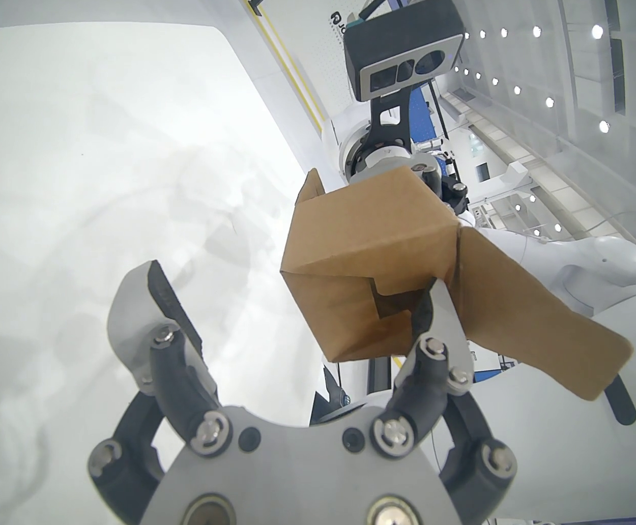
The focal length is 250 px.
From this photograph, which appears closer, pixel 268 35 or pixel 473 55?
pixel 268 35

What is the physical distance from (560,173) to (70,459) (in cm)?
644.0

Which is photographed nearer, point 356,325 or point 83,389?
point 356,325

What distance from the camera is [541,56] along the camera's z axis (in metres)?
3.698

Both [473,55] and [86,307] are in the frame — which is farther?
[473,55]

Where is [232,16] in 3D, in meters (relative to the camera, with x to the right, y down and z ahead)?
(-0.665, -1.944, 1.795)

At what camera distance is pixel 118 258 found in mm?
215

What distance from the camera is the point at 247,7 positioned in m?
2.064

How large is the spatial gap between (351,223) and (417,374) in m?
0.072

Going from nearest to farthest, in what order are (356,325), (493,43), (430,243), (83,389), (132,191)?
(430,243) < (356,325) < (83,389) < (132,191) < (493,43)

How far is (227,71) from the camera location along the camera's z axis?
0.460 m

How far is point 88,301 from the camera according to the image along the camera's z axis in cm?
18.4

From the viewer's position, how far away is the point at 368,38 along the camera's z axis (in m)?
0.139

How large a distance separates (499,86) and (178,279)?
23.249 feet

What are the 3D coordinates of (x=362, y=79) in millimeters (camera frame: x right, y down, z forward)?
(27, -111, 148)

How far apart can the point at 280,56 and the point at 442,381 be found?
10.189 feet

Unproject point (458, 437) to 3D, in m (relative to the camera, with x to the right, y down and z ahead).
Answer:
(0.044, 0.054, 0.073)

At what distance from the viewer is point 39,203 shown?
6.71 inches

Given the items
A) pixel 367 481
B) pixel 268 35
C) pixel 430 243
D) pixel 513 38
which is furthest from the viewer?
pixel 513 38

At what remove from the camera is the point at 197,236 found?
301 mm

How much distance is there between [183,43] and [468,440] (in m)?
0.572

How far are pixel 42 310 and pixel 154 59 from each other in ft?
1.162

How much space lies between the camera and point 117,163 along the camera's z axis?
23.6 cm
